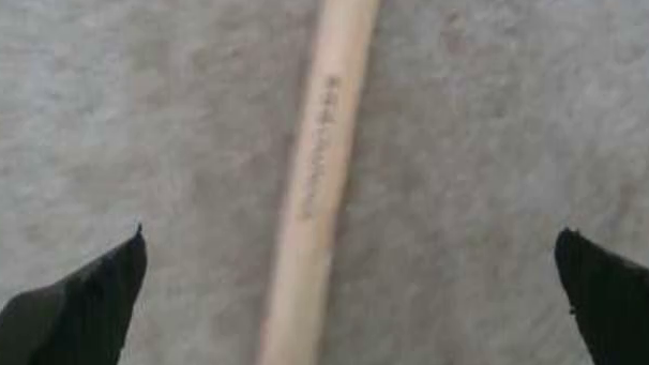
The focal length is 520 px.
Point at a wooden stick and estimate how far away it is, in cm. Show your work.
Pixel: (311, 225)
Edges: (280, 226), (336, 236)
Size in the image = √((336 − 280)² + (236 − 226)²) = 57 px
Actual size ≈ 1.8 cm
Distance = focal length × actual size / size in the image = 520 × 1.8 / 57 = 16.4 cm
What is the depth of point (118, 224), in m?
0.18
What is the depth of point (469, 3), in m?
0.17
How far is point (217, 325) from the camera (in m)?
0.17
